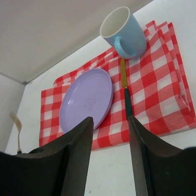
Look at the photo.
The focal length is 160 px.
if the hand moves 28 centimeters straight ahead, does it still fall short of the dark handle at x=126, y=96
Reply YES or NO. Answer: NO
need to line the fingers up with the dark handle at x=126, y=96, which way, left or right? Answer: I'm going with right.
